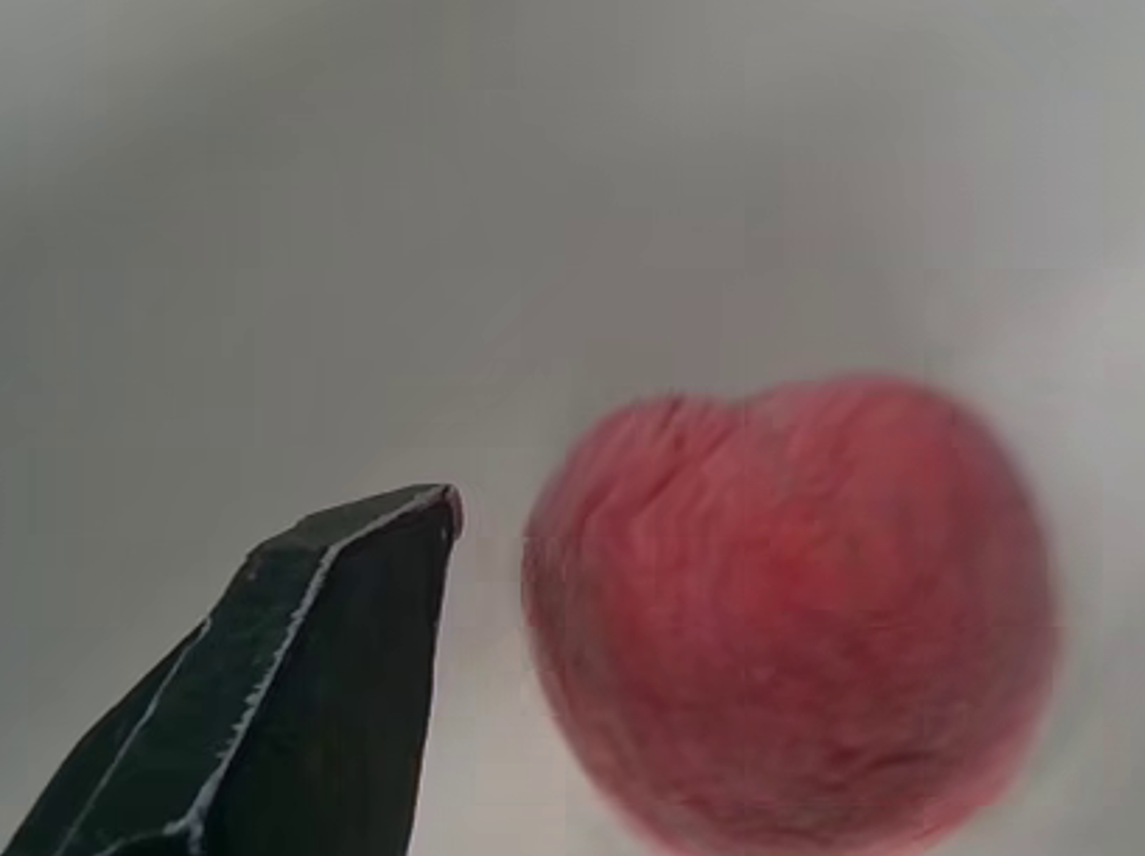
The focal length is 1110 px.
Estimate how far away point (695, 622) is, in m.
0.101
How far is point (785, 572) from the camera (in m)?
0.102
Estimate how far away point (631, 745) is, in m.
0.105
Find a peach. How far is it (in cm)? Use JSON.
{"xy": [790, 619], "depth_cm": 10.1}
